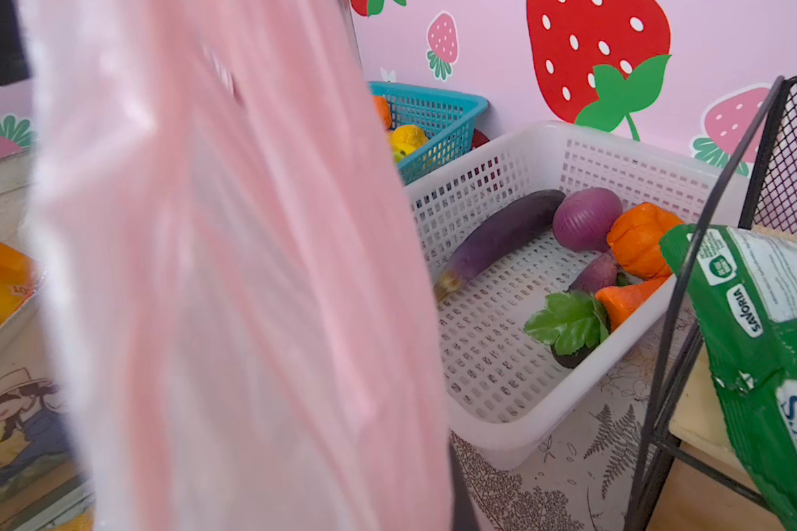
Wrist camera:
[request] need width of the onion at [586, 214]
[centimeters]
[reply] 5.6 centimeters
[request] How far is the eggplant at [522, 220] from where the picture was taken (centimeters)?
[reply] 52.0 centimeters
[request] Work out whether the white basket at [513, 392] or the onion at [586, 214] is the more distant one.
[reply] The onion
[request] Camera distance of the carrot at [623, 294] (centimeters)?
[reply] 37.4 centimeters
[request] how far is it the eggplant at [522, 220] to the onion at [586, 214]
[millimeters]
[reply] 72 millimeters
